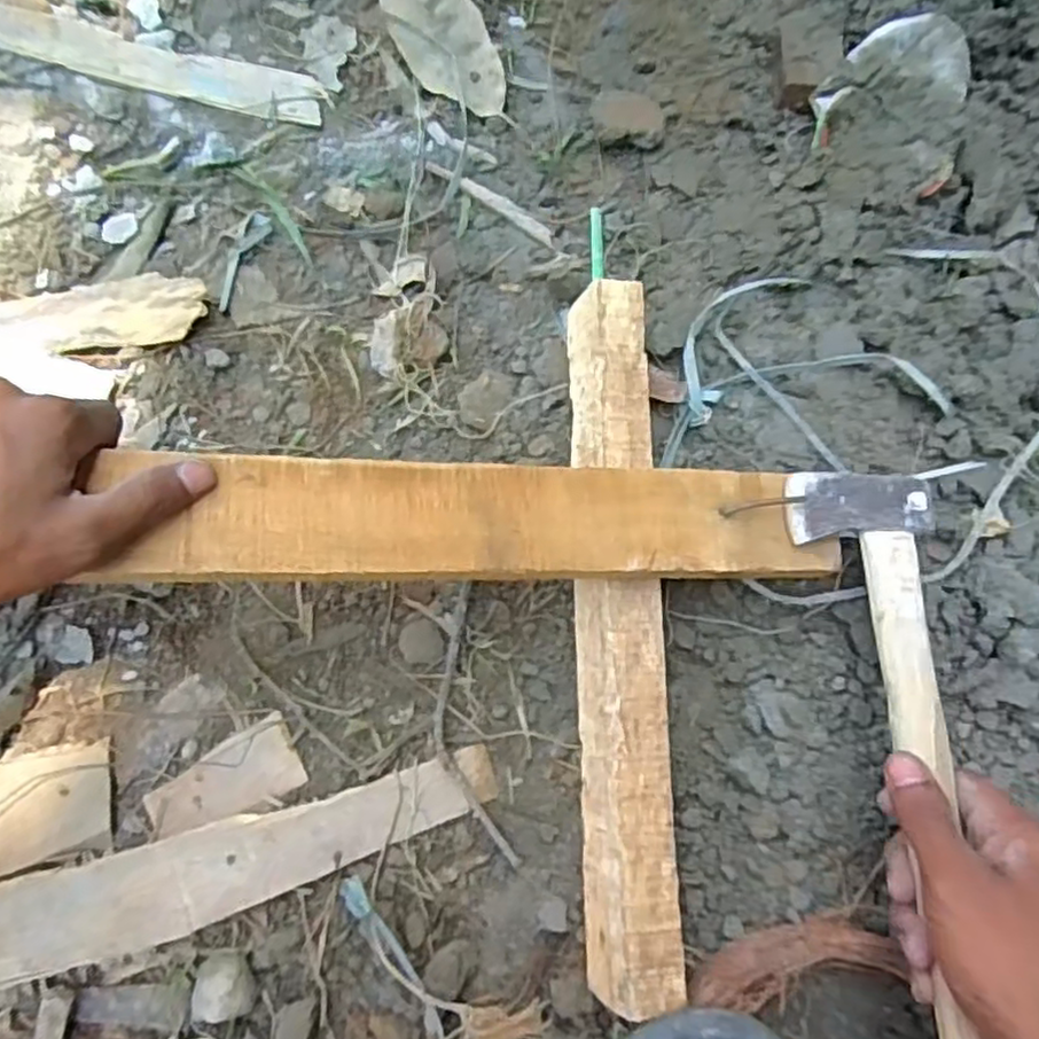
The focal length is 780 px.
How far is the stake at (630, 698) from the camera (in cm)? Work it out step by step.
Edges: (593, 280), (640, 1022)
Real size: about 42.5 cm
Apparent size = sqrt((640 - 593)^2 + (1022 - 280)^2) = 743 px
Distance from the camera = focal length * real size / apparent size = 780 * 42.5 / 743 = 44.6 cm
